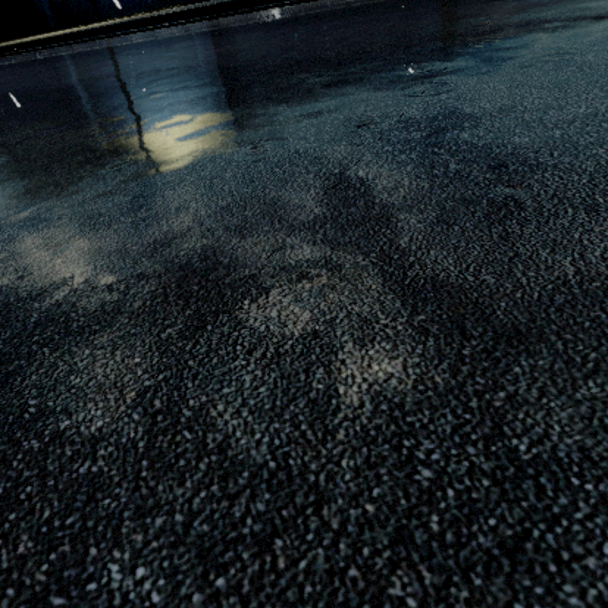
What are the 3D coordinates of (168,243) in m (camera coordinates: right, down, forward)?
(-0.38, -0.17, 1.29)

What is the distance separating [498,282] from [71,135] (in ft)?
8.68

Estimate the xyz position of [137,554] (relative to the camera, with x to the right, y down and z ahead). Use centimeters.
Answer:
(-21, 31, 60)

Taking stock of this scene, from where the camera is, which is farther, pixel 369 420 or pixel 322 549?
pixel 369 420

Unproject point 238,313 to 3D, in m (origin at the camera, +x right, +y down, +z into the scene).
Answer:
(-0.14, 0.02, 0.97)

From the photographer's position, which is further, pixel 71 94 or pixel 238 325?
pixel 71 94

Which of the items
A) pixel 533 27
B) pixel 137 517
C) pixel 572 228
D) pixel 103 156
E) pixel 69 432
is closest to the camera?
pixel 137 517

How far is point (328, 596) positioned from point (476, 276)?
0.63 m

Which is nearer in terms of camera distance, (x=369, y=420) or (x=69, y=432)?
(x=369, y=420)

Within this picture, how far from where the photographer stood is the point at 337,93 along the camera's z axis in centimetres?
238

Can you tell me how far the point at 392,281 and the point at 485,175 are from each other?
0.55m

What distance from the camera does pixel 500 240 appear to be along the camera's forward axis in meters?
1.03

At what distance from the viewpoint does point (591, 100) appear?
165 centimetres

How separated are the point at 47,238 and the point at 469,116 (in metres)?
1.53

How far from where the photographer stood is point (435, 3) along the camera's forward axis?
196 inches

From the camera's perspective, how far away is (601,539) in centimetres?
53

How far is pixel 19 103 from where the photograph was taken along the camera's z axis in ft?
13.9

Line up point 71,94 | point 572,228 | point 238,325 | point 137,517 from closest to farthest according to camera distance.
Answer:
point 137,517
point 238,325
point 572,228
point 71,94

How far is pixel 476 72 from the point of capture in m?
2.23

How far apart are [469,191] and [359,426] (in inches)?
31.6

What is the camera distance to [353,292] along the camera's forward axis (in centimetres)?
96

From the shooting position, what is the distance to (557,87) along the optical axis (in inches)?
72.2

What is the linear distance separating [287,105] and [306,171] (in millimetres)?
999
